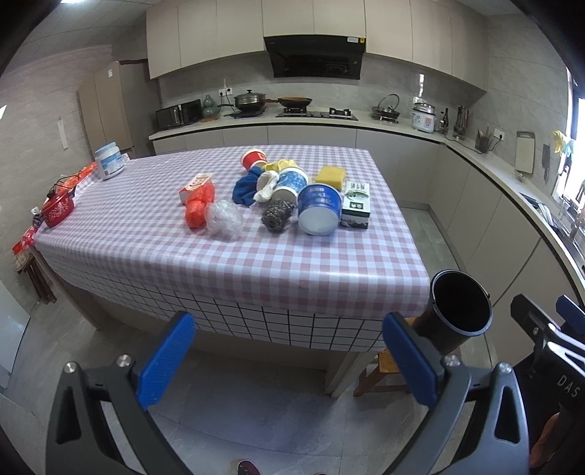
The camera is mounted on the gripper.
Between point column 434, row 175 and point column 131, row 179, the lens is nearest to point column 131, row 179.
Point column 222, row 363 sits 1.02 m from the camera.
The z-distance from the camera to point column 464, row 147 is 1.34 m.
The depth of point column 419, row 133 is 1.54 m.
Measured from the camera, point column 153, row 102 is 1.90 m away.
The range from the camera to point column 314, row 389 is 0.91 m.
Point column 434, row 175 and point column 464, row 147 sit about 0.46 m from each other.
